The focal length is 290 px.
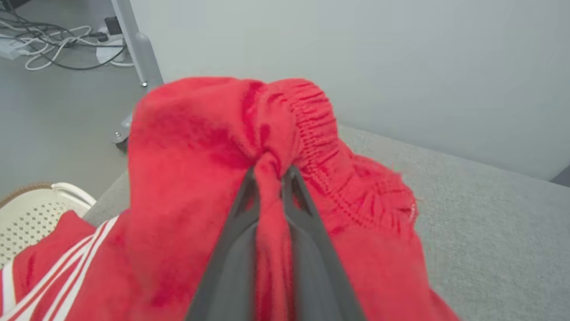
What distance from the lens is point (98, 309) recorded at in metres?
0.143

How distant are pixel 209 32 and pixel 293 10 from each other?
0.654ft

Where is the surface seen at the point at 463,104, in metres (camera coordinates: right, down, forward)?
(0.317, -0.100, 0.502)

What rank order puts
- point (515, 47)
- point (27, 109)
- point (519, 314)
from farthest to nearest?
1. point (27, 109)
2. point (515, 47)
3. point (519, 314)

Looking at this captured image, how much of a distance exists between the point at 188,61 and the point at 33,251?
0.562m

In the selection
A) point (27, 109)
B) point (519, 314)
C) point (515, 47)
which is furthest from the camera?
point (27, 109)

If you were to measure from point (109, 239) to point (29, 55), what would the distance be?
4.183 ft

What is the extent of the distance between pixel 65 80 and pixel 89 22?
394 millimetres

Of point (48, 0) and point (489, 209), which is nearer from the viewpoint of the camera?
point (489, 209)

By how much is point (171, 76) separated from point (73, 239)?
0.610 metres

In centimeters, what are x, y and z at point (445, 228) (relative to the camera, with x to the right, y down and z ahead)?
(12.9, 5.5, 22.9)

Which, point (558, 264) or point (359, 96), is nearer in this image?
point (558, 264)

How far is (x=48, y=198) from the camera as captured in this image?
0.501 metres

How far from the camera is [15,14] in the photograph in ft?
3.745

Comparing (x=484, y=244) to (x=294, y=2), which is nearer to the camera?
(x=484, y=244)

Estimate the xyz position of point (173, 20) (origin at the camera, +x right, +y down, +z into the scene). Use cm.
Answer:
(-23.9, -30.1, 59.7)

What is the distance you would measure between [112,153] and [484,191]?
78.8cm

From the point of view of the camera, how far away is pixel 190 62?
670 mm

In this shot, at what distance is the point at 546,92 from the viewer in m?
0.436

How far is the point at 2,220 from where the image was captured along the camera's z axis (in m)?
0.469

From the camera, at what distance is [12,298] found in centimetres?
17.6

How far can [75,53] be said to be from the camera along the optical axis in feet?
3.333

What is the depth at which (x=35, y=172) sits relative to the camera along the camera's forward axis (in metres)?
0.691
